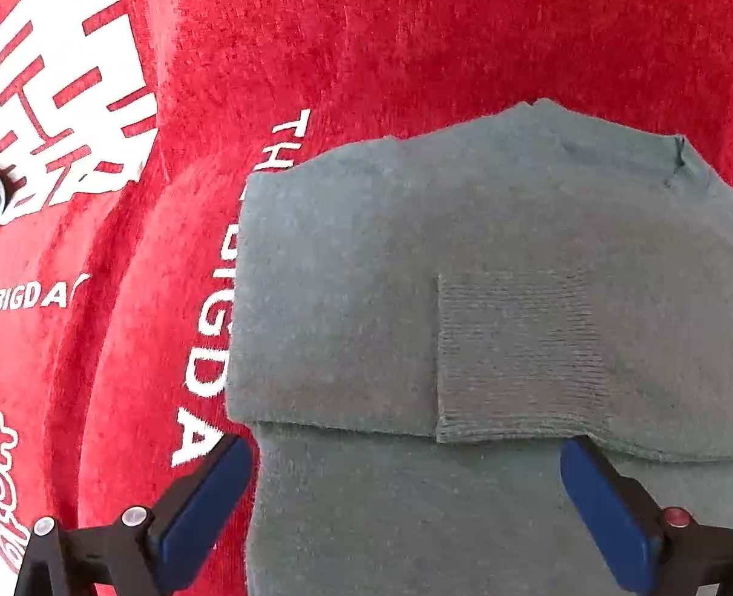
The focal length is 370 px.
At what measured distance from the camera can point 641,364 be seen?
14.1cm

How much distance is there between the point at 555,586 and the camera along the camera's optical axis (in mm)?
117

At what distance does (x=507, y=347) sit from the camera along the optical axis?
16.0 cm

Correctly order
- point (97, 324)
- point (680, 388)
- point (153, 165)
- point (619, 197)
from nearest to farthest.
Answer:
1. point (680, 388)
2. point (619, 197)
3. point (97, 324)
4. point (153, 165)

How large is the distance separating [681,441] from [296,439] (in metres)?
0.186

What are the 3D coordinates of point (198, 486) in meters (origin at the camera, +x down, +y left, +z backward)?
(0.045, 0.043, -0.078)

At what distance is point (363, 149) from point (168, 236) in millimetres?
168

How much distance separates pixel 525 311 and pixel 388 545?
0.127 meters

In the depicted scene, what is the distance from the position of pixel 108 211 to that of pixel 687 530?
1.427ft

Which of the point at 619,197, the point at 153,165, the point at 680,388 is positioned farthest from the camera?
the point at 153,165

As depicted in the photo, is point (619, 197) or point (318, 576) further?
point (619, 197)

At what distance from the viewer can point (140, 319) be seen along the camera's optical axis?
9.37 inches

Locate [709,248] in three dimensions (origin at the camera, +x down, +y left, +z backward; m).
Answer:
(-0.040, -0.225, -0.169)

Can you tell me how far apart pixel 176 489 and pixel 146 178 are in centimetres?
36.0

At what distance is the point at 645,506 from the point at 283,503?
146 millimetres

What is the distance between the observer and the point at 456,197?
0.684 feet

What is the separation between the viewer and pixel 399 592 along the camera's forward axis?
5.08 inches

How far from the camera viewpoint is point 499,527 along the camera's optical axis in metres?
0.135

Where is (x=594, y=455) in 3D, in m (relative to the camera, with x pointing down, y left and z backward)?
(0.042, -0.061, -0.081)

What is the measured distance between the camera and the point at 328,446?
0.521 feet

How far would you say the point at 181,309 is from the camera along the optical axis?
0.226 m

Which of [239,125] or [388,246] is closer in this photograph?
[388,246]

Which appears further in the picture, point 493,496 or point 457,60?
point 457,60
